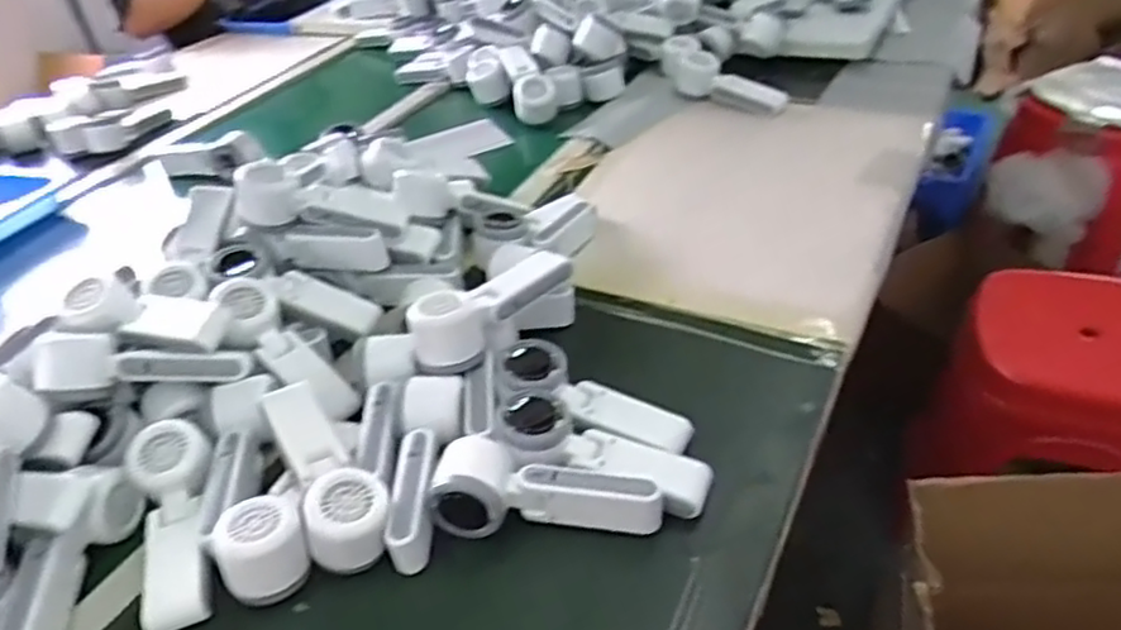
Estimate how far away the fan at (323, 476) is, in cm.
60.8
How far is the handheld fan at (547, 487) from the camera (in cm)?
58.1
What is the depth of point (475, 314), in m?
0.677
